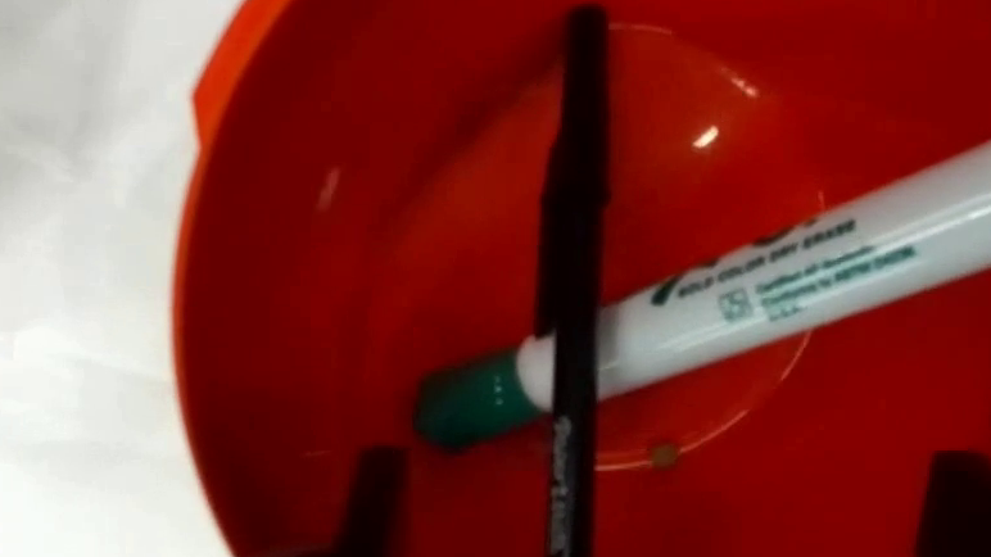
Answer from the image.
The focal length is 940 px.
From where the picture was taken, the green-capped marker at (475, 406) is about 19 cm away.
